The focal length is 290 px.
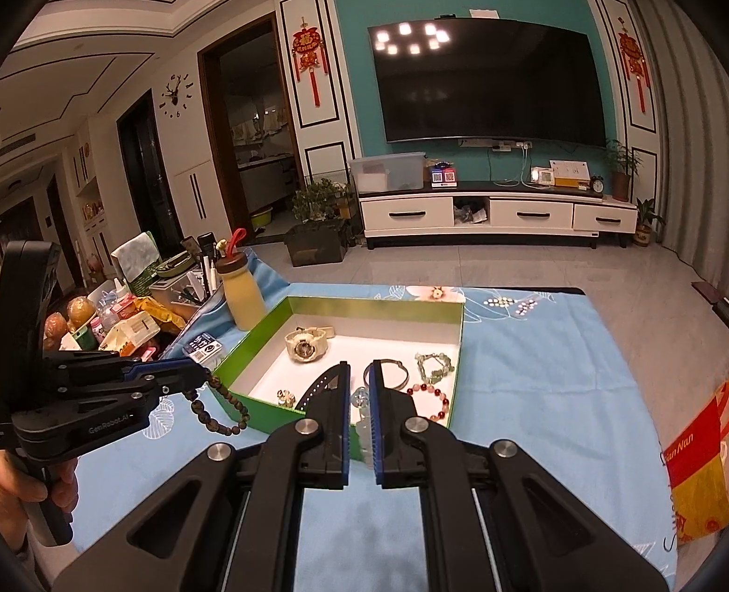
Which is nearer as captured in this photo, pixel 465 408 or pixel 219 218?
pixel 465 408

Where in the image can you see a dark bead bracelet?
[217, 413]

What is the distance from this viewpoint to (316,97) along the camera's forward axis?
1.753 m

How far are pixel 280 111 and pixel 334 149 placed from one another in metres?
2.261

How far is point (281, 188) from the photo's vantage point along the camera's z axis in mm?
3535

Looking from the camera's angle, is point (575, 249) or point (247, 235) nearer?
point (575, 249)

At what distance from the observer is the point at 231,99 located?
3046 mm

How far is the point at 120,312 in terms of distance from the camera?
0.411 meters

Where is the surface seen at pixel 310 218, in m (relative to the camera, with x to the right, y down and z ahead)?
(-0.388, -0.565, 2.021)

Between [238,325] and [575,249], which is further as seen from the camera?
[575,249]

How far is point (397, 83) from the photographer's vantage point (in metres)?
1.564

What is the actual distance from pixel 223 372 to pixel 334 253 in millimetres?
1602

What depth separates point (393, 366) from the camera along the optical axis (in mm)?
380

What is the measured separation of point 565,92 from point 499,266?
141.2cm

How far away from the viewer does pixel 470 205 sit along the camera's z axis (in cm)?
175.8

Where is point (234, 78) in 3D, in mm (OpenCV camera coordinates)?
(-1780, -3012, 2820)

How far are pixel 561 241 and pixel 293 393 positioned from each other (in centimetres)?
198.4

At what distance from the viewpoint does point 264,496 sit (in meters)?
0.047
